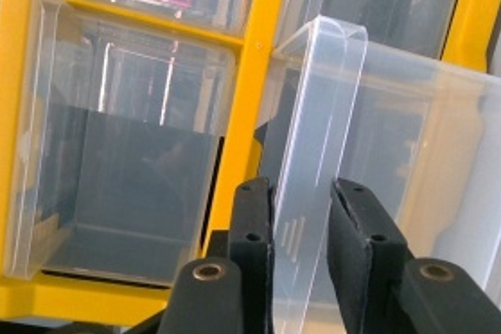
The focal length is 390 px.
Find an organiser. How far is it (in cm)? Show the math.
Pixel: (126, 94)
Edges: (104, 278), (135, 25)
Apparent span = sqrt((135 - 104)^2 + (278 - 25)^2) = 255 px
Physical span ≈ 11.5 cm
Depth = focal length * physical span / apparent span = 390 * 11.5 / 255 = 17.6 cm
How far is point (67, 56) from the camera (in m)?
0.155
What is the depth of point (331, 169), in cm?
9.1
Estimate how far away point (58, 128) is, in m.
0.160
